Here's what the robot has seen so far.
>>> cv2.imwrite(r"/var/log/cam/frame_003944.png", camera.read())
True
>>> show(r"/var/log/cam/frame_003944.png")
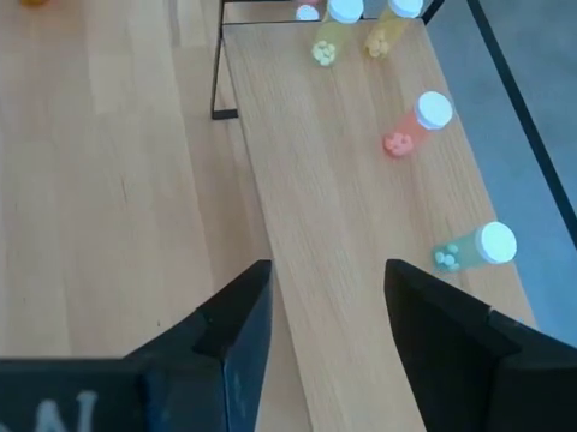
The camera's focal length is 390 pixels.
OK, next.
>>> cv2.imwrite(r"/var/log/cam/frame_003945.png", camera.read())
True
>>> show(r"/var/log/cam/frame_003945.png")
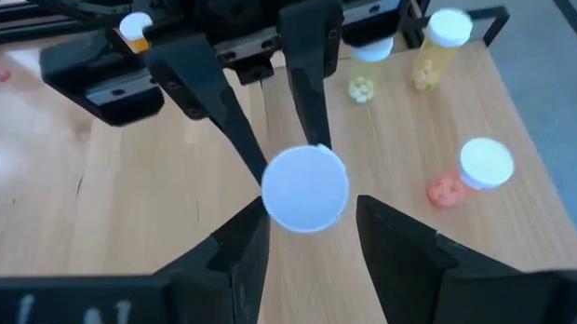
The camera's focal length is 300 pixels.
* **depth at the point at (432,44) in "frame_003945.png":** 20.4 cm
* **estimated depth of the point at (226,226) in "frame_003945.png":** 7.7 cm
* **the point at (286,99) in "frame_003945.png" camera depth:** 25.3 cm
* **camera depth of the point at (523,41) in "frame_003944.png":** 181.5 cm
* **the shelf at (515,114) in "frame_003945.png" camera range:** 22.6 cm
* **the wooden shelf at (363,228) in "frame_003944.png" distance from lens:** 29.9 cm
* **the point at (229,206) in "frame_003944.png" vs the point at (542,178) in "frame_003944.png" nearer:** The point at (229,206) in "frame_003944.png"
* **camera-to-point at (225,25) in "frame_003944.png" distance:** 32.1 cm
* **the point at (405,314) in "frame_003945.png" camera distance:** 7.7 cm
